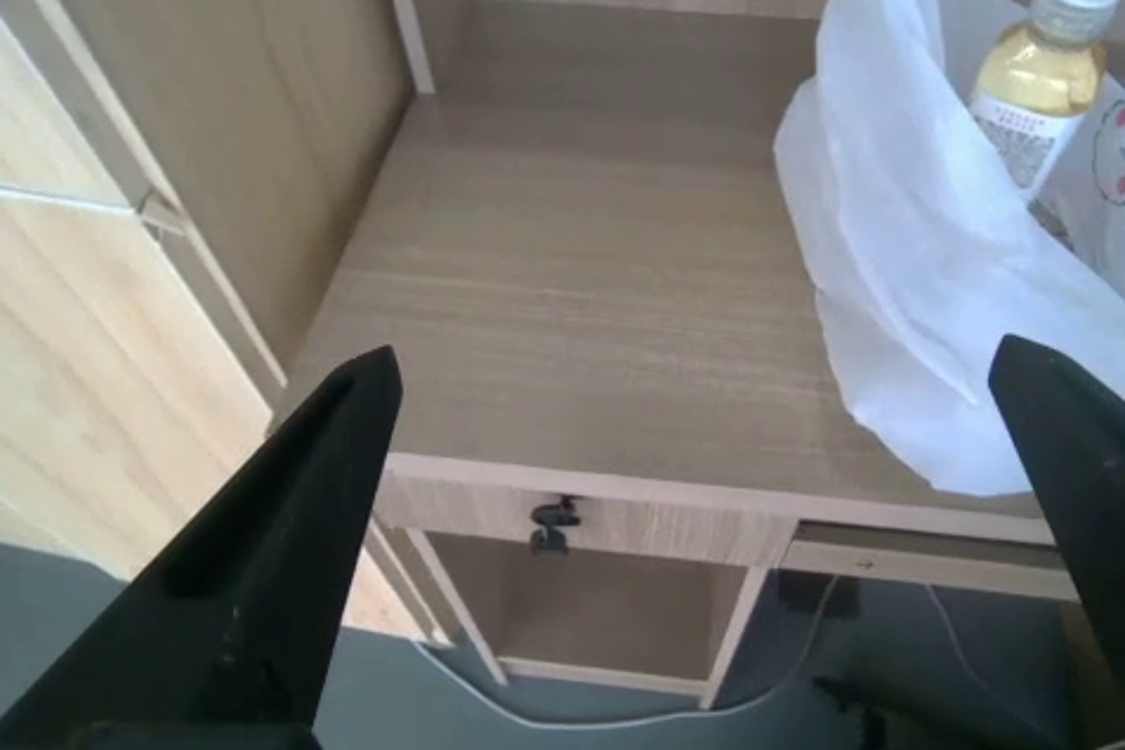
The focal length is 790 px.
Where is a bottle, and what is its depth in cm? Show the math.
Location: (1036, 90)
Opposite edges: (996, 45), (1091, 103)
Size in pixels = sqrt((1091 - 996)^2 + (103 - 45)^2) = 111 px
True size ≈ 5.9 cm
Distance = focal length * true size / size in pixels = 790 * 5.9 / 111 = 42.0 cm
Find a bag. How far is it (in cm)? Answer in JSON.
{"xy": [942, 272], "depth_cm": 40.1}
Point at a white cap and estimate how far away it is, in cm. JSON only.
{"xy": [1074, 5], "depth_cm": 38.9}
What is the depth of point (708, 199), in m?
0.558
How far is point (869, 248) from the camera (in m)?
0.420
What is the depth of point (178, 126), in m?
0.402
